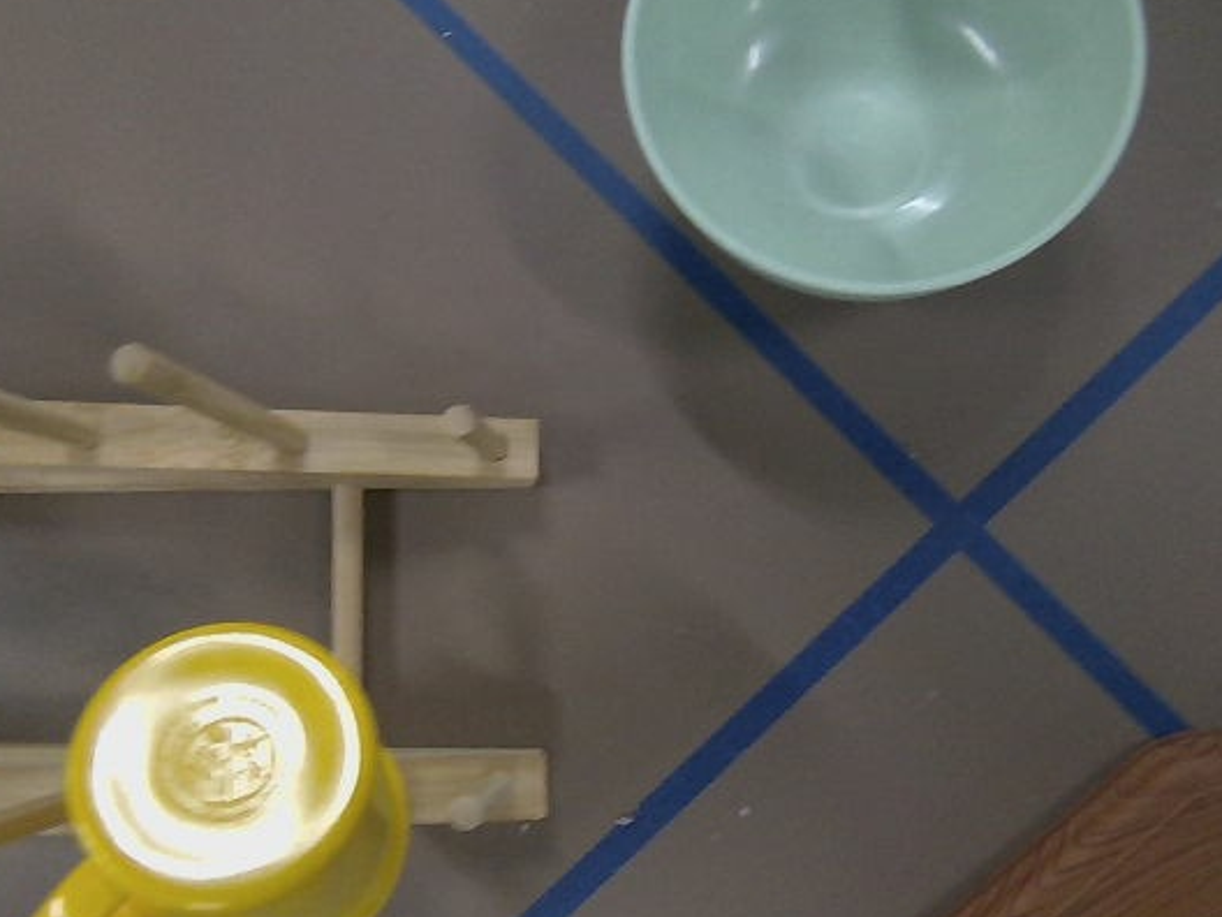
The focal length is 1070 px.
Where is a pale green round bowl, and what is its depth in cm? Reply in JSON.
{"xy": [880, 121], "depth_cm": 32.1}
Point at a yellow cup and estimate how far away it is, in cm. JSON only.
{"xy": [232, 781], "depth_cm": 23.2}
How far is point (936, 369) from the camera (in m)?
0.327
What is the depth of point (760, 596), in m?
0.328
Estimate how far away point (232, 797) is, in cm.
23.1
